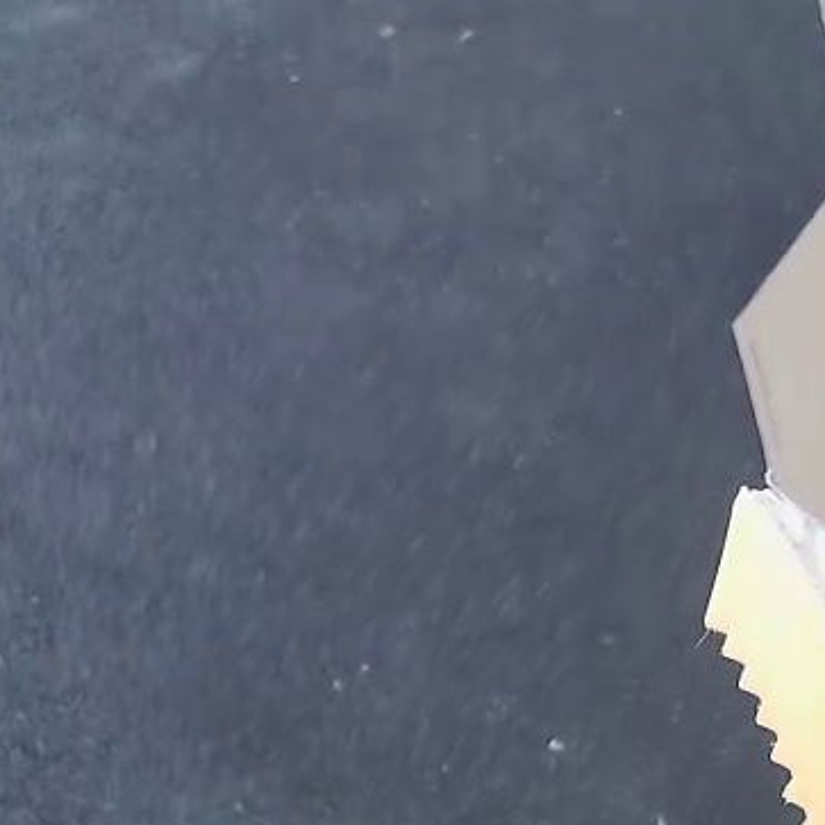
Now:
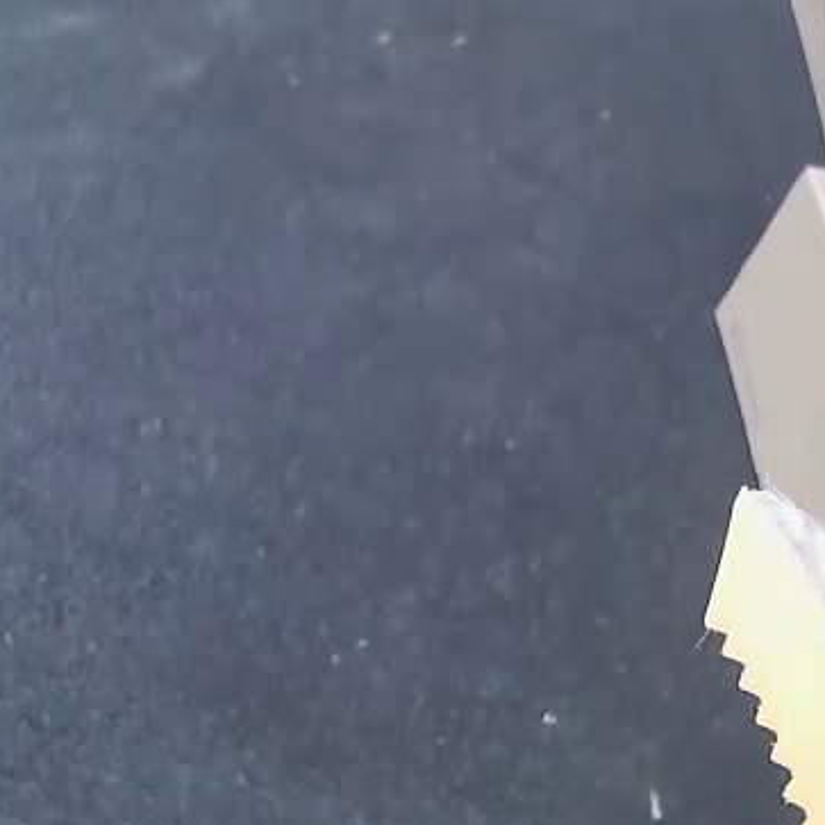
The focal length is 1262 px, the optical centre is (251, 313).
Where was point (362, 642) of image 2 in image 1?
[364, 667]
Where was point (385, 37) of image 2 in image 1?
[388, 31]
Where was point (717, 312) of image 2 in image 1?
[734, 326]
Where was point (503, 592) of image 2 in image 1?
[510, 615]
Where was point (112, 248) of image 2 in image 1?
[105, 255]
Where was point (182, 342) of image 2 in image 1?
[178, 353]
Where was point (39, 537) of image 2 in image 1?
[31, 559]
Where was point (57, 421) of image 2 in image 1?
[49, 437]
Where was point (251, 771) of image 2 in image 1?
[250, 801]
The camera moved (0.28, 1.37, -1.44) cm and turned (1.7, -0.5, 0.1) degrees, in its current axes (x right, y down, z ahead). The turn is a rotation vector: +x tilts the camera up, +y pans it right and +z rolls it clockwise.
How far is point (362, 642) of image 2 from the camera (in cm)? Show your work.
In image 1: (364, 667)
Lens distortion: too large to triangulate
Depth: about 32.9 cm
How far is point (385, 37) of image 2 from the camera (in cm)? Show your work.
In image 1: (388, 31)
Lens distortion: too large to triangulate
Depth: about 41.8 cm
